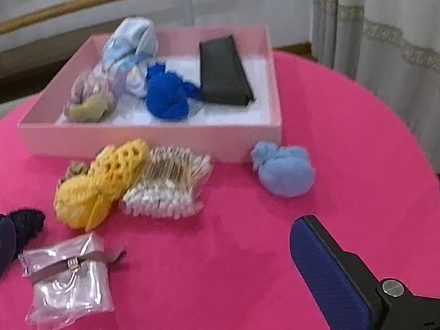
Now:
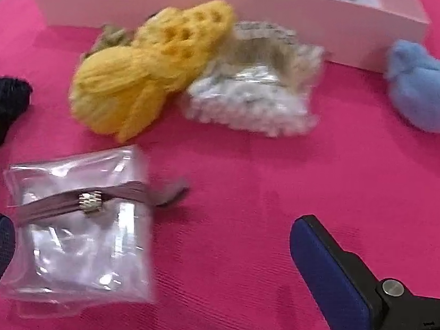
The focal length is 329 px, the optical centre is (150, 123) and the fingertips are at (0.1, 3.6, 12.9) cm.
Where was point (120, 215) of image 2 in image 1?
[90, 269]
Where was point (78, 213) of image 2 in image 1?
[66, 271]
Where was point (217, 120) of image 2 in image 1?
[143, 213]
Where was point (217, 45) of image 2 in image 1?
[138, 168]
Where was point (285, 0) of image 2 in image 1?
[182, 130]
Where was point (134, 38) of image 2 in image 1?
[88, 170]
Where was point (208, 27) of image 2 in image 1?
[130, 160]
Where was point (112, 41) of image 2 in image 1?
[76, 171]
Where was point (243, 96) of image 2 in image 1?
[154, 198]
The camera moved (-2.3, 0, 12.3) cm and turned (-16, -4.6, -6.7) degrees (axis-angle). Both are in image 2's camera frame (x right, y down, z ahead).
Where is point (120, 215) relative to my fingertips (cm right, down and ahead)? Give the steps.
In image 1: (90, 269)
Lens distortion: too large to triangulate
Depth ≈ 13.8 cm
Right of the camera = (x - centre x) × depth / focal length = (120 - 150) × 13.8 / 329 = -1.3 cm
Down from the camera = (y - centre y) × depth / focal length = (215 - 123) × 13.8 / 329 = 3.9 cm
From the fingertips = (right, down, depth) - fingertips = (-1.3, 3.9, 13.8) - (0.1, 3.6, 12.9) = (-1.4, 0.3, 0.9) cm
Is that point where the fingertips would close? maybe
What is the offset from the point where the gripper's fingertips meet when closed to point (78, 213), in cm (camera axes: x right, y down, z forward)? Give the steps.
In image 1: (66, 271)
Lens distortion: too large to triangulate
Depth ≈ 14.3 cm
Right of the camera ≈ -3.2 cm
Down from the camera ≈ 4.1 cm
From the fingertips = (right, down, depth) - fingertips = (-3.2, 4.1, 14.3) - (0.1, 3.6, 12.9) = (-3.3, 0.5, 1.4) cm
Is that point where the fingertips would close? maybe
